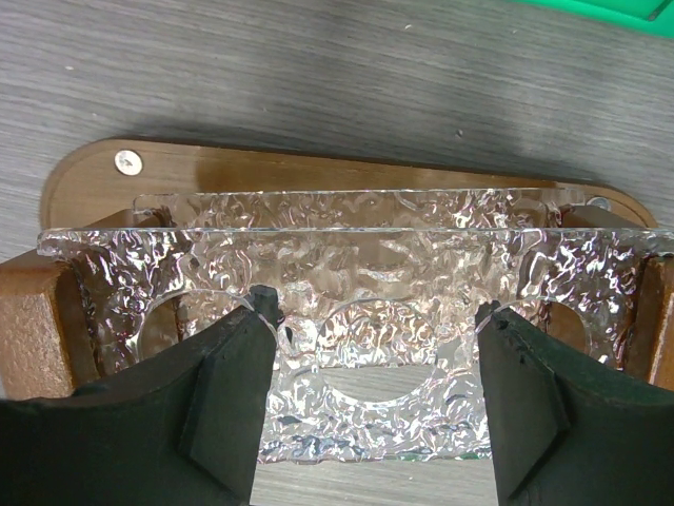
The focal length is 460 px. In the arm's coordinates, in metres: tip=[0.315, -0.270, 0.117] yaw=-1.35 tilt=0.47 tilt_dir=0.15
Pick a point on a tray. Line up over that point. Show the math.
Tray: at (93, 179)
Spot straight below the gripper: (373, 310)
Error right in the image ~ -0.128 m
Error up in the image ~ 0.027 m
Image right, in the arm's axes = (cos(yaw), sin(yaw)) = (cos(-1.35), sin(-1.35)) = (0.219, -0.976)
Image up, in the arm's axes = (-sin(yaw), cos(yaw)) = (0.976, 0.219)
Move = error right * image right + error up * image up = -0.128 * (0.219, -0.976) + 0.027 * (0.976, 0.219) = (-0.002, 0.131) m
Target = tip + move = (0.315, -0.270) + (-0.002, 0.131) = (0.313, -0.139) m
Length of the move = sqrt((-0.002)**2 + 0.131**2) = 0.131 m
Lined up before moving (within 0.02 m)? 0.131 >= 0.02, so no
